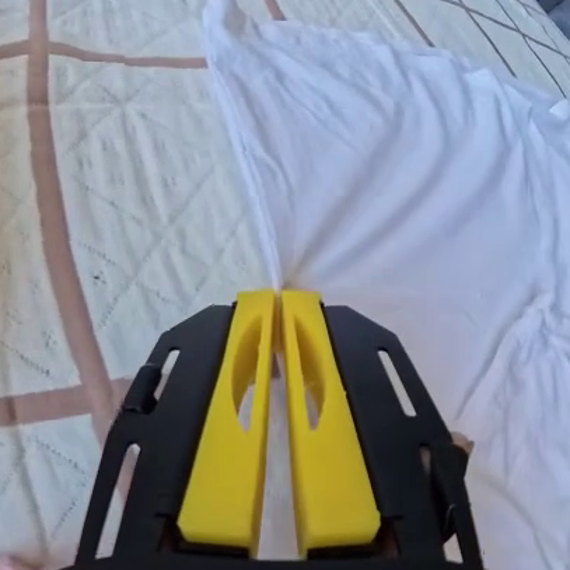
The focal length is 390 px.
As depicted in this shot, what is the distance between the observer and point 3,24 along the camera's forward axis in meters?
0.193

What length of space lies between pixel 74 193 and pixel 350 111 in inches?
8.23

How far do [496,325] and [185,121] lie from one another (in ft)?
0.845

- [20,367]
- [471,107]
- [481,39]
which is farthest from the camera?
[481,39]

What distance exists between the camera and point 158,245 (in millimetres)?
190

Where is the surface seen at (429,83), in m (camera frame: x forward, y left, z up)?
(0.354, -0.147, 0.203)

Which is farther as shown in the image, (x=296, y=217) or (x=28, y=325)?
(x=296, y=217)

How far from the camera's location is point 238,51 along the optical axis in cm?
26.4

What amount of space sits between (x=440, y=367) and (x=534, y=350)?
4.17 inches

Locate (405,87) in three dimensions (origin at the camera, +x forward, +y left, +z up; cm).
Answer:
(33.2, -11.3, 18.3)

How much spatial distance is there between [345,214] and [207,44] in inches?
6.41

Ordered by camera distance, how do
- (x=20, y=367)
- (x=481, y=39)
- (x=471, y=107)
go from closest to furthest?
1. (x=20, y=367)
2. (x=471, y=107)
3. (x=481, y=39)

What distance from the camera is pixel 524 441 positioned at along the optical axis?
9.64 inches

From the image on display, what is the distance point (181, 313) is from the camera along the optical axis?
18.4cm

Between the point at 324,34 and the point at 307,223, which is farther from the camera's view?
the point at 324,34

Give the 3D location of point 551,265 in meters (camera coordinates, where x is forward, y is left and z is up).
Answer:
(0.322, -0.250, 0.020)

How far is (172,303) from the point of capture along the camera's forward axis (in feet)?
0.602

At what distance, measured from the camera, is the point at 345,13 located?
1.142ft

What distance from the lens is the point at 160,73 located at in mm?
229

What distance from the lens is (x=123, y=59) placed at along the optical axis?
0.727 feet

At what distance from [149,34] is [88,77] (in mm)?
65

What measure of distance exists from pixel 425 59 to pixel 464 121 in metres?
0.086

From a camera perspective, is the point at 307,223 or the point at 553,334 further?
the point at 553,334
